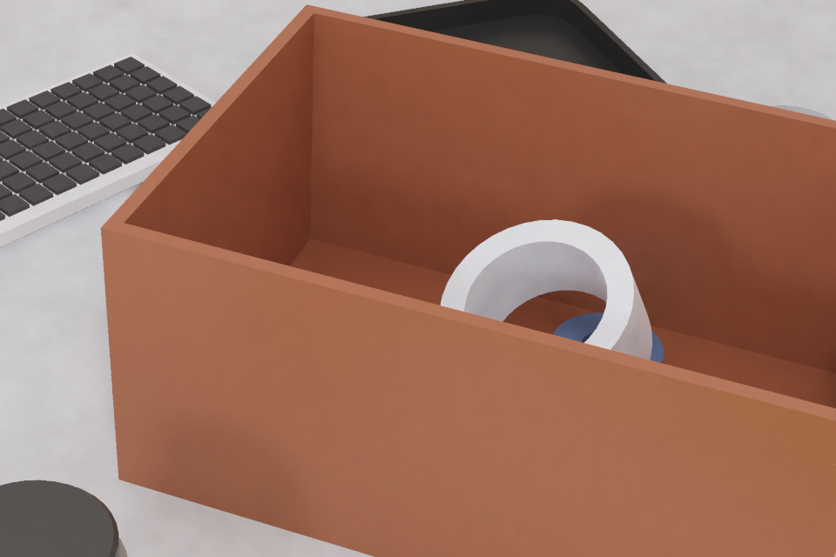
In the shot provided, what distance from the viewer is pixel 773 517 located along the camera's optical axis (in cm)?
82.4

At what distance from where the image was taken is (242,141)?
1003mm

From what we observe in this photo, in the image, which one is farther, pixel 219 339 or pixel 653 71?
pixel 653 71

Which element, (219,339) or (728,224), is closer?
(219,339)

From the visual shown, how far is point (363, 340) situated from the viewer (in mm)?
853

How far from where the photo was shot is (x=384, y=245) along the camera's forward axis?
1.143 m

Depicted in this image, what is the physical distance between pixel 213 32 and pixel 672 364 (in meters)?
0.508

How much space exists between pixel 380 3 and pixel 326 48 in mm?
376

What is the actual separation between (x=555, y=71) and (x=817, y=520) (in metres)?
0.331

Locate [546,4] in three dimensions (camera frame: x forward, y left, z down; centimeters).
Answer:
(142.5, -10.4, -22.2)

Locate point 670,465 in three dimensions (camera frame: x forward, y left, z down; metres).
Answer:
(0.829, -0.119, 0.088)

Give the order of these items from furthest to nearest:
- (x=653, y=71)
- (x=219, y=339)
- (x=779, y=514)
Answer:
(x=653, y=71), (x=219, y=339), (x=779, y=514)

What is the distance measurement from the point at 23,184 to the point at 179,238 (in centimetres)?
34.0

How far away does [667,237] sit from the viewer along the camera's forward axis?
1.063m

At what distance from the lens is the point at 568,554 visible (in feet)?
2.902

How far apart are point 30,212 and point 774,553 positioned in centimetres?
55.5

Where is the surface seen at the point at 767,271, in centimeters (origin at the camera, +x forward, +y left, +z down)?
(105.2, -20.9, -0.4)

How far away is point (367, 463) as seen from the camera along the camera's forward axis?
89.9 cm

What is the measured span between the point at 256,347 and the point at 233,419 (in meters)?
0.054

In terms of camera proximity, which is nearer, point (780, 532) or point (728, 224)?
point (780, 532)

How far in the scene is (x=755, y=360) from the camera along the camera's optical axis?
1.081 meters

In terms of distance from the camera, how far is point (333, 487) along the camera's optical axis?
0.917 m

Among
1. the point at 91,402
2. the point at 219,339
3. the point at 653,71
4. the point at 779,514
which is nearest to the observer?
the point at 779,514
